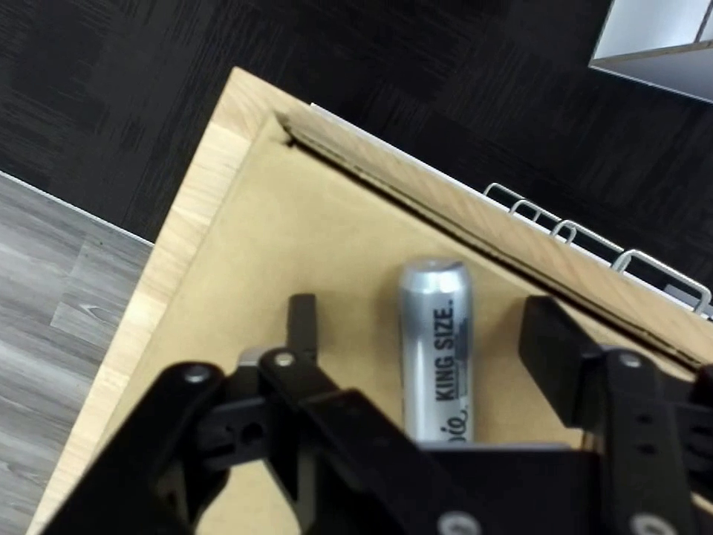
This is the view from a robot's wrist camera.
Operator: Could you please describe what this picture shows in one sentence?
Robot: A black gripper is open around a silver cylinder with black lettering on a cardboard-covered wooden table, with dark and grey flooring visible beyond the table's edges.
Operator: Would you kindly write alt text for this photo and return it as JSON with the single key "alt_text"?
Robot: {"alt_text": "Black gripper fingers on either side of a silver cylinder marked KING SIZE, lying on brown cardboard on a wooden table"}
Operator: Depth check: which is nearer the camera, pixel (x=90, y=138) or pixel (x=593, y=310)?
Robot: Pixel (x=593, y=310).
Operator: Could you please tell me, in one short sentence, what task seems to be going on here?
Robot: The gripper seems to be getting ready to pick up a silver cylinder labelled "KING SIZE." from a cardboard-covered surface.
